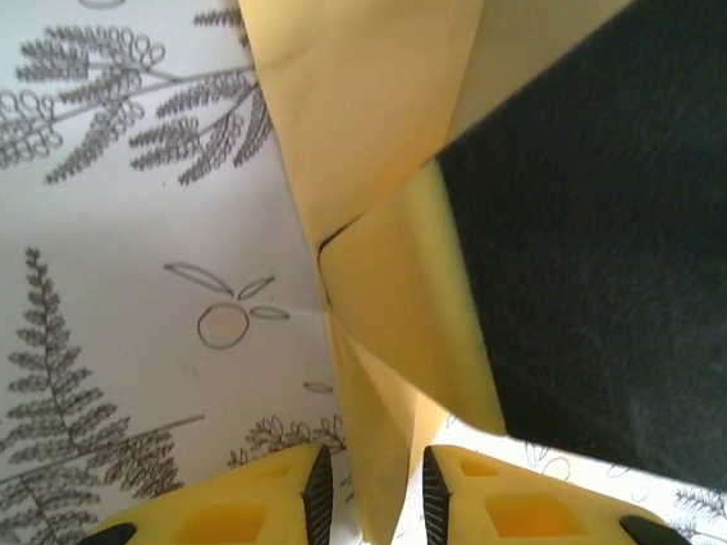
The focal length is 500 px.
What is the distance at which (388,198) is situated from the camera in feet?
0.202

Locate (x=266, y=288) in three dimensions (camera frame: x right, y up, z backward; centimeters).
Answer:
(-1.7, -0.3, -8.9)

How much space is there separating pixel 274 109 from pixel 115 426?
0.196 feet

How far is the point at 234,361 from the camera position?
3.46 inches

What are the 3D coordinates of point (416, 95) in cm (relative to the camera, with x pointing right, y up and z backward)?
(1.0, 3.5, -9.8)

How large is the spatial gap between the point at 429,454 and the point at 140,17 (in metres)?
0.086

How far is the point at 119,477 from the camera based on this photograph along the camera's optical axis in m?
0.082

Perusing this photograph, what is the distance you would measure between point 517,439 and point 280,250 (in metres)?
0.051

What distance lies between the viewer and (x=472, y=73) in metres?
0.101

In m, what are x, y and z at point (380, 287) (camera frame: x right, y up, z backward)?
(0.002, -0.002, -0.072)

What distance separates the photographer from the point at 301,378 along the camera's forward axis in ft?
0.304

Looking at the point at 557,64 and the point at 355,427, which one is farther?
the point at 355,427

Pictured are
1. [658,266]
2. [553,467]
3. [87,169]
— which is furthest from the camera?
[553,467]

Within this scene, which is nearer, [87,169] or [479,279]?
[479,279]

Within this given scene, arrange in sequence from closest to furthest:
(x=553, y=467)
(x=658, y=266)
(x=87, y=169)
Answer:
(x=658, y=266)
(x=87, y=169)
(x=553, y=467)

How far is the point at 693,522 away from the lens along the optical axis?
0.142 metres

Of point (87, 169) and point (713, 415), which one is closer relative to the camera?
point (713, 415)

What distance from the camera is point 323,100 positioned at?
0.299 ft

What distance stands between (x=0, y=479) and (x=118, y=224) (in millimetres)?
43

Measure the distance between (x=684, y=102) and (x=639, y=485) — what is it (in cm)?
12.3

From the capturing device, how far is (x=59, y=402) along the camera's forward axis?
0.078 m

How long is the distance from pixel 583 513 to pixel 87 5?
10.2cm

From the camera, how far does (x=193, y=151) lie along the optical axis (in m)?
0.083
